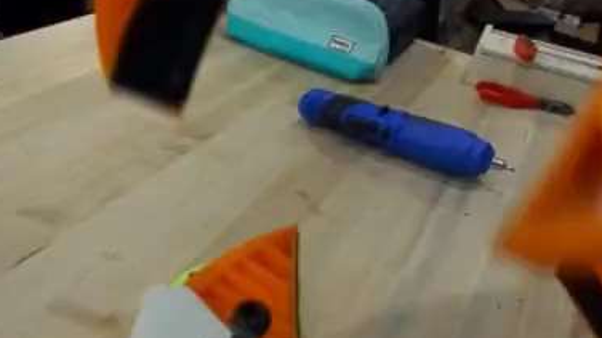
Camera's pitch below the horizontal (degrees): 30
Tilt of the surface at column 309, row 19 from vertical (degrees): 34
